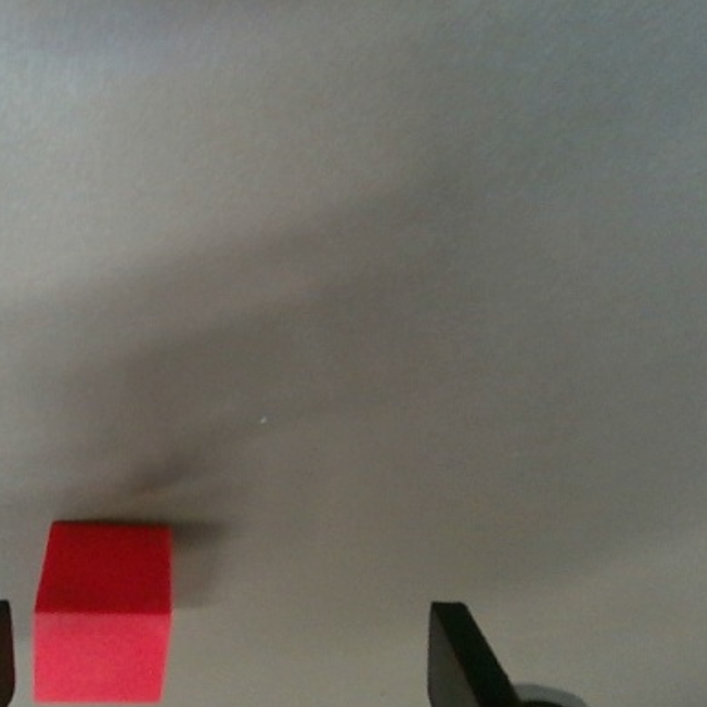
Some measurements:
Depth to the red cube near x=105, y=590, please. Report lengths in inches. 7.3 in
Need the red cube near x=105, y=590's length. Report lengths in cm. 4.8 cm
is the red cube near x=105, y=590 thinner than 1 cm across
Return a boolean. false
